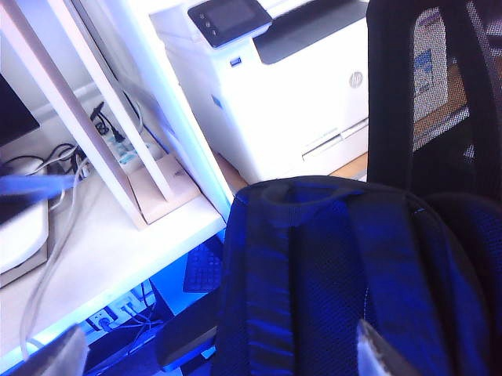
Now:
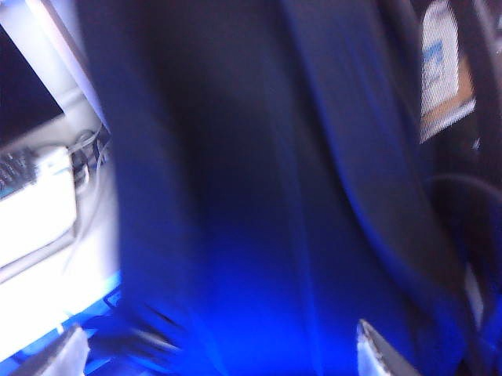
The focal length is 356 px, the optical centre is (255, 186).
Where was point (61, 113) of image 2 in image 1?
[36, 126]
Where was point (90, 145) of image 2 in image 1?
[68, 158]
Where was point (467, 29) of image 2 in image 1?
[462, 34]
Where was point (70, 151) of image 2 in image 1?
[45, 162]
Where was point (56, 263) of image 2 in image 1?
[26, 287]
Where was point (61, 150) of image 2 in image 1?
[36, 162]
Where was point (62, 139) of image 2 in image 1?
[37, 151]
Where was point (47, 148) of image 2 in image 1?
[20, 160]
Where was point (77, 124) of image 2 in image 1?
[54, 136]
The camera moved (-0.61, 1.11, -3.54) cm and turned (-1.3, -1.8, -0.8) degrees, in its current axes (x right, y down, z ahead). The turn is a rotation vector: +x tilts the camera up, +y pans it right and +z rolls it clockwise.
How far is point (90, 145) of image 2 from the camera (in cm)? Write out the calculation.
In image 1: (68, 158)
Lens distortion: small
Corrected for the turn = (68, 158) rotated by (1.3, 1.8, 0.8) degrees = (82, 148)
Parallax in x = 82 - 90 = -8 px, too small to triangulate
Depth ≈ 95.6 cm
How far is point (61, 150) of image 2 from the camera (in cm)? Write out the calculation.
In image 1: (36, 162)
Lens distortion: small
Corrected for the turn = (36, 162) rotated by (1.3, 1.8, 0.8) degrees = (51, 151)
Parallax in x = 51 - 61 = -10 px
Pixels from centre = 51 - 255 = -204 px
Depth = (focal length * move right - pixels from centre * move ahead) / parallax = (356 * (-0.61) - (-204) * (-3.54)) / (-10) = (-217.16 - 722.16) / (-10) = -939.32 / (-10) = 93.9 cm
